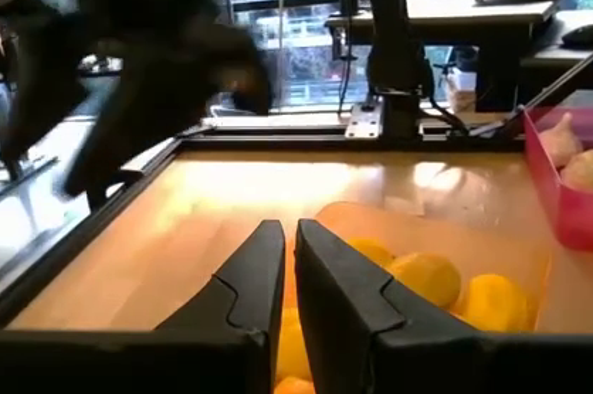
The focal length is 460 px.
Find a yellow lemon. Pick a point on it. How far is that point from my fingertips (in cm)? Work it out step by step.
Where the fingertips would meet: pixel (292, 239), depth ~ 11.0 cm
Yellow lemon: pixel (423, 272), depth ~ 35.6 cm
Forward = object depth - fingertip depth = 35.6 - 11.0 = 24.6 cm
Right of the fingertips ~ 12.5 cm
Down from the fingertips ~ 6.9 cm
Total distance = sqrt(forward**2 + right**2 + down**2) = sqrt(24.6**2 + 12.5**2 + 6.9**2) = 28.4 cm
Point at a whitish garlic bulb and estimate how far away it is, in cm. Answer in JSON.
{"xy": [559, 139], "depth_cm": 57.1}
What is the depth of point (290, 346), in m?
0.312
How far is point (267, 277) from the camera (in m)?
0.074
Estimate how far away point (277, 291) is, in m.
0.070
